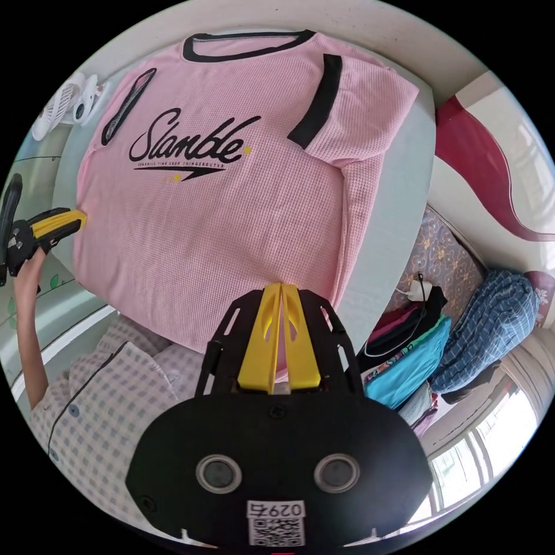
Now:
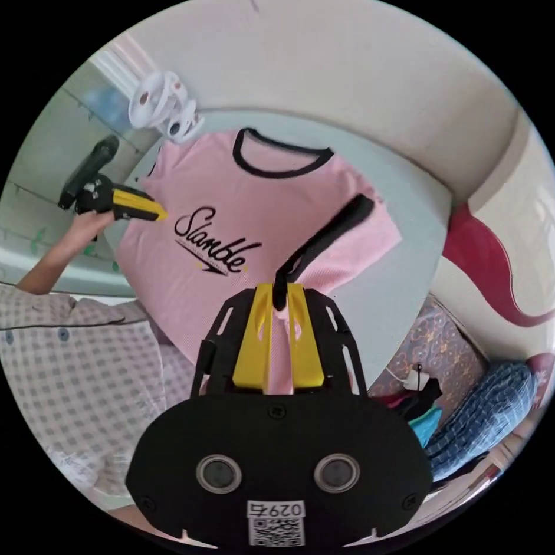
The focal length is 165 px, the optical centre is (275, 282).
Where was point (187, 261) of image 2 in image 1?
[159, 182]
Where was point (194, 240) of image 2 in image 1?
[160, 153]
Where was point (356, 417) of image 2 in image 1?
on the gripper
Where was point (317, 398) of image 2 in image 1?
on the gripper
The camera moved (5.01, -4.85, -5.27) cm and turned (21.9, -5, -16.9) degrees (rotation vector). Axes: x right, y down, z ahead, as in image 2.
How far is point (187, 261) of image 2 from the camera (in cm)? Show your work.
In image 1: (159, 182)
Lens distortion: too large to triangulate
Estimated depth ≈ 23.2 cm
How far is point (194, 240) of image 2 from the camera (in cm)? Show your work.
In image 1: (160, 153)
Lens distortion: too large to triangulate
Estimated depth ≈ 23.0 cm
